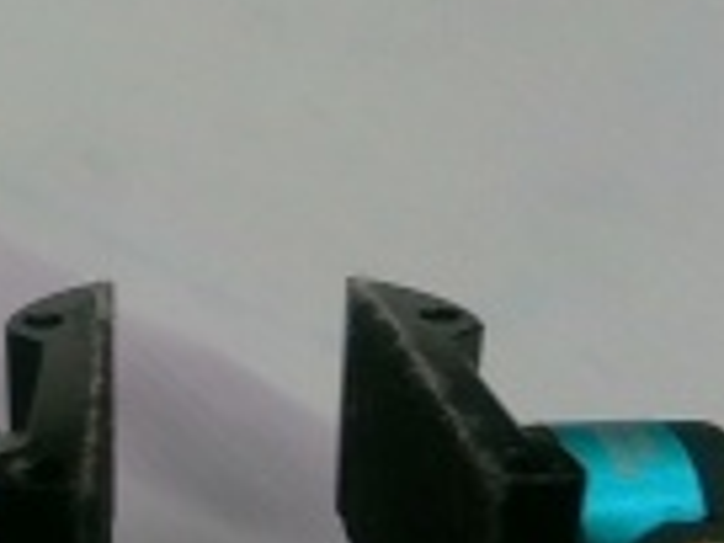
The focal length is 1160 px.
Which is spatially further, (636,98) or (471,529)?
(636,98)

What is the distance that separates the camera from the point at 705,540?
79mm

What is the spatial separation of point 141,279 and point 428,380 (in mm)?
102

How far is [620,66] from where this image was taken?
225 millimetres

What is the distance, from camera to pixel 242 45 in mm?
218

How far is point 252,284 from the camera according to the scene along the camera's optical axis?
0.614ft

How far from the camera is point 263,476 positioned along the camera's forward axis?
0.550 ft

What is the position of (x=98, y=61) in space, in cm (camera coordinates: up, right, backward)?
(3.9, -4.9, -21.2)

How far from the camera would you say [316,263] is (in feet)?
0.627

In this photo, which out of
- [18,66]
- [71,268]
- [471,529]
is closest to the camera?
[471,529]

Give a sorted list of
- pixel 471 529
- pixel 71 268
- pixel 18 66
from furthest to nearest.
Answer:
pixel 18 66 → pixel 71 268 → pixel 471 529

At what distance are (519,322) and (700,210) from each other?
0.129 feet

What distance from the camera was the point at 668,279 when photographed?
0.649ft

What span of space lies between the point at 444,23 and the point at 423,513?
149 millimetres

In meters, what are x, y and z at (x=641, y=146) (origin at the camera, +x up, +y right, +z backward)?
(0.021, 0.046, -0.214)

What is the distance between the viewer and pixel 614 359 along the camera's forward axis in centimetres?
18.8

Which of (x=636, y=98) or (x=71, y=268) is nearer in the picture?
(x=71, y=268)

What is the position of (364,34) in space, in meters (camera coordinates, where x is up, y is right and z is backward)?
(0.044, -0.001, -0.223)

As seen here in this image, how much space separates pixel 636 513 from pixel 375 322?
1.28 inches

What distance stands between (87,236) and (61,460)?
116 millimetres

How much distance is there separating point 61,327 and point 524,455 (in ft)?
0.133

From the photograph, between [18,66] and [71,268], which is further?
[18,66]

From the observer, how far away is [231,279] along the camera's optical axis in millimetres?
187
